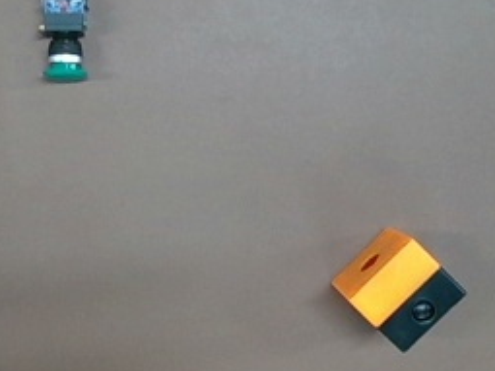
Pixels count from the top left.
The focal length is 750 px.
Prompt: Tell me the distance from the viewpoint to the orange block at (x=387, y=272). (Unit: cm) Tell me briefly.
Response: The estimated depth of the orange block at (x=387, y=272) from the camera is 60.1 centimetres.

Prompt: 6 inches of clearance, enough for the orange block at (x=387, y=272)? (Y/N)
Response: Y.

